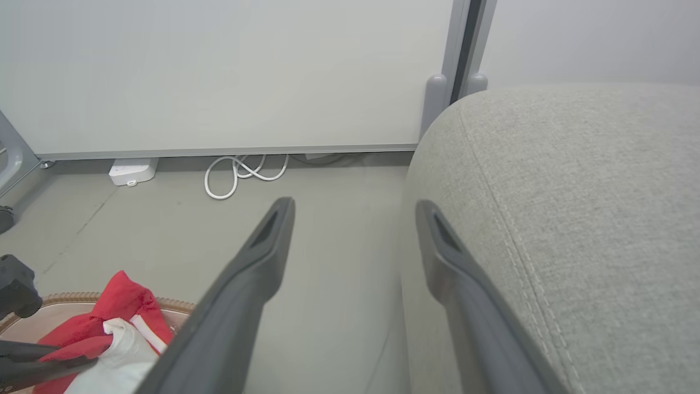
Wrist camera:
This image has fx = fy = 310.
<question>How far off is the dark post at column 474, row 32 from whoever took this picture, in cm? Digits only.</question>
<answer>53.3</answer>
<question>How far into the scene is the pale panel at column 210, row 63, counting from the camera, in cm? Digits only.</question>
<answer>57.3</answer>
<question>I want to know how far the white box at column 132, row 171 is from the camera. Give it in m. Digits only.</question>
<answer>0.736</answer>
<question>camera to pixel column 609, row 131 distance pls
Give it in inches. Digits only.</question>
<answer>8.5</answer>
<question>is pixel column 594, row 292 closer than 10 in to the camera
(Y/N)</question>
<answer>Y</answer>
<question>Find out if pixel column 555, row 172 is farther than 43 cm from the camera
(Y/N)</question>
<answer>N</answer>
